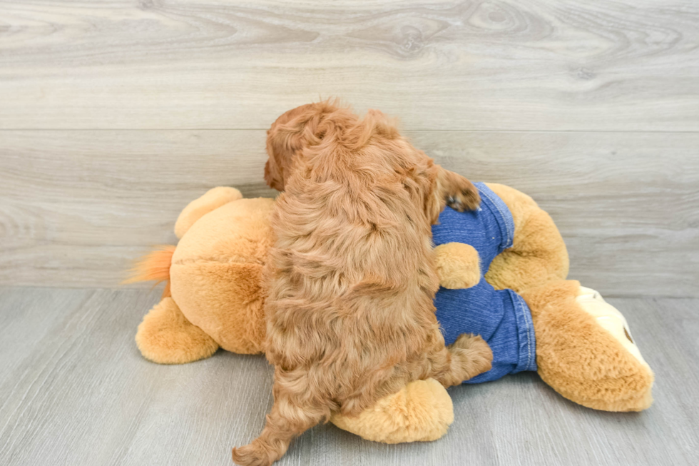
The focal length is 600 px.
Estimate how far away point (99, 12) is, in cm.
65.3
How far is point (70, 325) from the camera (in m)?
0.73
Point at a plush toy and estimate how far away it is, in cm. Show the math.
Pixel: (470, 297)
Endpoints: (135, 276), (630, 337)
Size in pixels = √((630 - 135)² + (337 - 276)²) = 499 px
Physical size ≈ 50.0 cm
Distance from the camera = focal length · physical size / size in pixels = 600 · 50.0 / 499 = 60.1 cm
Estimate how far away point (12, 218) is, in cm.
76.4
